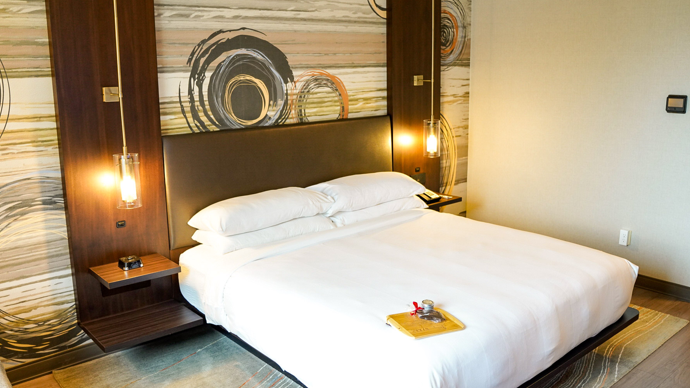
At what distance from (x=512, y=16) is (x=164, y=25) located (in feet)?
8.46

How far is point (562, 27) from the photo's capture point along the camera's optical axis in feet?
13.1

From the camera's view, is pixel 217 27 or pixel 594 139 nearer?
pixel 217 27

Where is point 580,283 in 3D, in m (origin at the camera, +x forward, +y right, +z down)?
(2.57, 1.06, 0.40)

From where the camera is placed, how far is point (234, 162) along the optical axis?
10.9 ft

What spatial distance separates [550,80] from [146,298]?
10.1 feet

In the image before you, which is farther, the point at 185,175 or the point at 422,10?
the point at 422,10

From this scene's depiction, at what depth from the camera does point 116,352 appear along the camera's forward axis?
3059 millimetres

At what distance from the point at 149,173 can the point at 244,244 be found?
63 cm

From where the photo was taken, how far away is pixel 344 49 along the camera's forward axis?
12.6ft

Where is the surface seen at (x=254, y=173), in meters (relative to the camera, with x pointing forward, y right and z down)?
(3.42, -0.54, -0.12)

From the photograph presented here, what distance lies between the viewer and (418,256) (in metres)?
2.91

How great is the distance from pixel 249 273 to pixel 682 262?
2743 millimetres

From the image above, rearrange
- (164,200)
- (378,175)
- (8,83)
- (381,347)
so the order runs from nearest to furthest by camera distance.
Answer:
(381,347) → (8,83) → (164,200) → (378,175)

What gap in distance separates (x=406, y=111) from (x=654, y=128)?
1.62 metres

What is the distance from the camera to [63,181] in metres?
2.77

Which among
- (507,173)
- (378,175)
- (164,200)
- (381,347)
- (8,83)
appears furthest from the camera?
(507,173)

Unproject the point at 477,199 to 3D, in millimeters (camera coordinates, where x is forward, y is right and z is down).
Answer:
(4810, 1114, 42)

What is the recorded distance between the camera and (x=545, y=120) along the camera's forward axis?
4214 millimetres

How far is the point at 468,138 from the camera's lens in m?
4.78

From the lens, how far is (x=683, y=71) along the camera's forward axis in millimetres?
3444

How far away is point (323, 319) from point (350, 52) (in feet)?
7.20

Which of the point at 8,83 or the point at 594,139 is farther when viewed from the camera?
the point at 594,139
